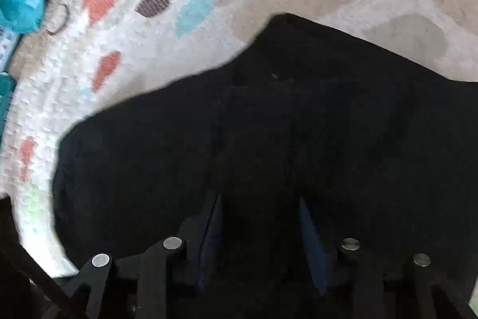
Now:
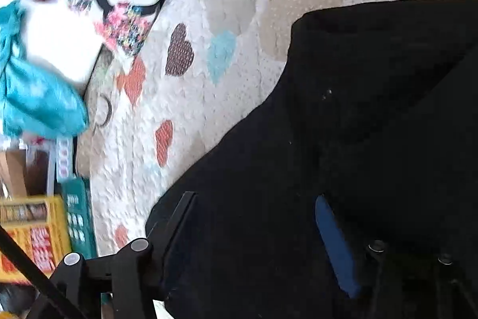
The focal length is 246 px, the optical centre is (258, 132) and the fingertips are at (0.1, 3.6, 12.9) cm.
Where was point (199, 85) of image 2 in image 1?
[160, 33]
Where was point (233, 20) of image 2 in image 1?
out of view
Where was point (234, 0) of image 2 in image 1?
out of view
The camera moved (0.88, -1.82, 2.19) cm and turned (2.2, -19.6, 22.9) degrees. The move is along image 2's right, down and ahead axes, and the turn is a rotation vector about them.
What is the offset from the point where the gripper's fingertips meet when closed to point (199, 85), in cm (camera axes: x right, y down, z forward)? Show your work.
In image 1: (160, 33)
Lens distortion: too large to triangulate
Depth by eye ≈ 26.4 cm
Right of the camera ≈ -6.6 cm
Down from the camera ≈ -5.2 cm
Offset = (right, down, depth) - fingertips = (-6.6, -5.2, 26.4) - (0.1, 3.6, 12.9) = (-6.7, -8.8, 13.5) cm
Would the fingertips close on that exact spot? no
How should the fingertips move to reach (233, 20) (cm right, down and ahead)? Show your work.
In image 1: out of view, so can't triangulate
Depth by eye ≈ 22.8 cm
Right of the camera ≈ -2.5 cm
Down from the camera ≈ -11.3 cm
Offset = (right, down, depth) - fingertips = (-2.5, -11.3, 22.8) - (0.1, 3.6, 12.9) = (-2.6, -14.9, 9.9) cm
Would the fingertips close on that exact spot? no
